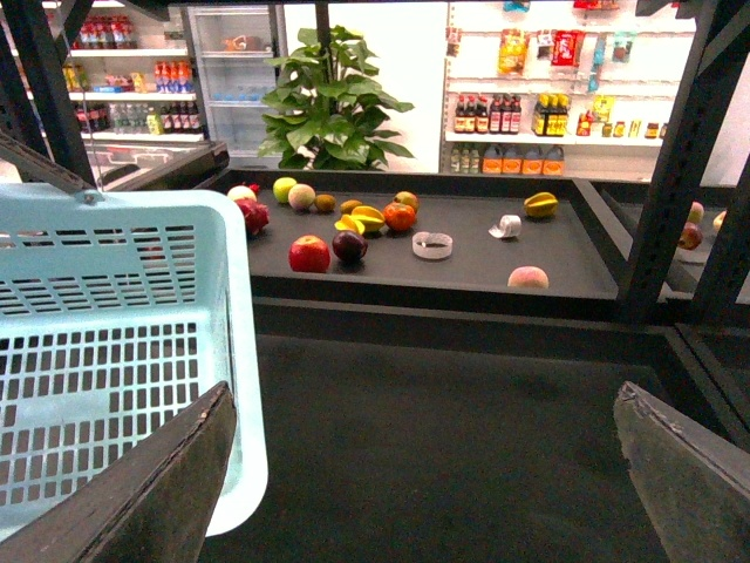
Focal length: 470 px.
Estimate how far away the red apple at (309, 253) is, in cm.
104.9
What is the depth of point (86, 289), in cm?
45.7
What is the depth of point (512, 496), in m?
0.568
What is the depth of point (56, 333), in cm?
48.0
